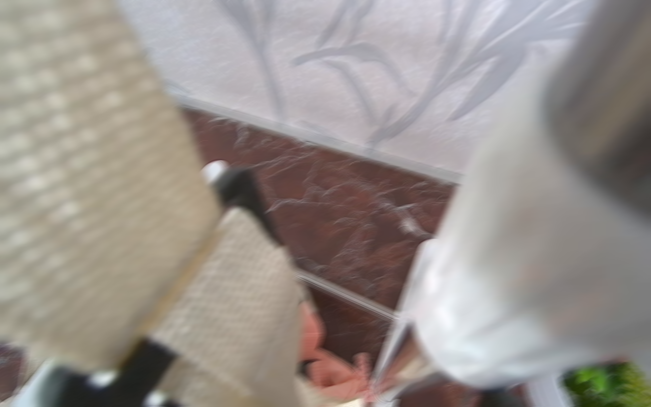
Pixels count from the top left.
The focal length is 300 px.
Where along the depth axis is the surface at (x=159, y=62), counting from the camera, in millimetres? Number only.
698

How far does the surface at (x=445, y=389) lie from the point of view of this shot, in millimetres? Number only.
352

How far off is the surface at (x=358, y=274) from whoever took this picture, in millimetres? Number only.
447

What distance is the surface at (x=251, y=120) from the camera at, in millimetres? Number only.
665

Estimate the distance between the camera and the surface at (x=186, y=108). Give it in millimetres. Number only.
712

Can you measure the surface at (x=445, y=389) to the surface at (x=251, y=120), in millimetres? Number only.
578

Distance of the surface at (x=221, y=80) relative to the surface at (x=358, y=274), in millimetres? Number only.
470

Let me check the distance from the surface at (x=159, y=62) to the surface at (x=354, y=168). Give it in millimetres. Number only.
483

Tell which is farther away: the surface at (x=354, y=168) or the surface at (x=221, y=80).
surface at (x=221, y=80)

